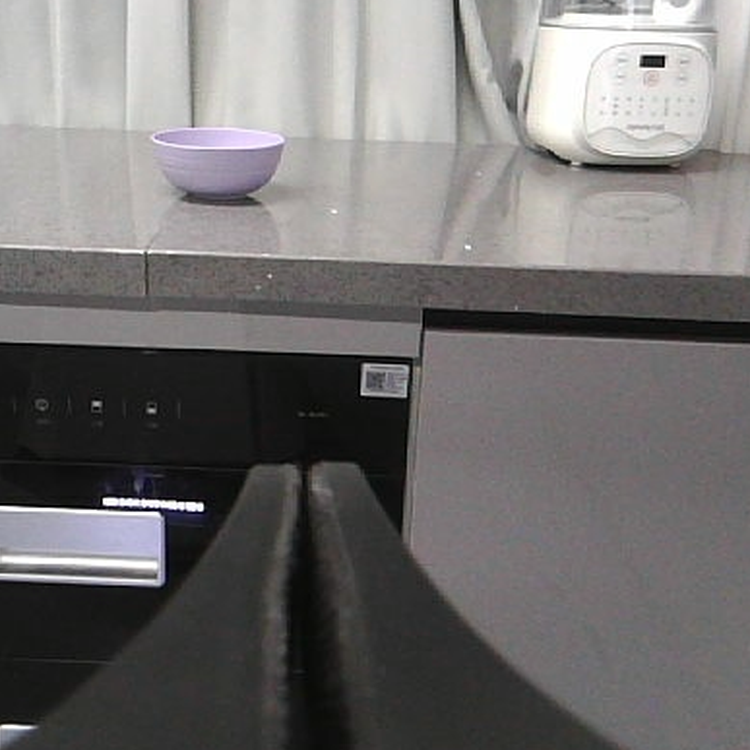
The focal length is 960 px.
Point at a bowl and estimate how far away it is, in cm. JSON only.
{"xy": [206, 161], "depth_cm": 91.1}
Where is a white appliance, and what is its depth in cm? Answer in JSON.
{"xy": [621, 93], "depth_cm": 113.5}
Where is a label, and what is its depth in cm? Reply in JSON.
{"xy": [388, 382], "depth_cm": 81.6}
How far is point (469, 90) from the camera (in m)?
1.373
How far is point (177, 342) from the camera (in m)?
0.809
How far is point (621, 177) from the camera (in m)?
1.144
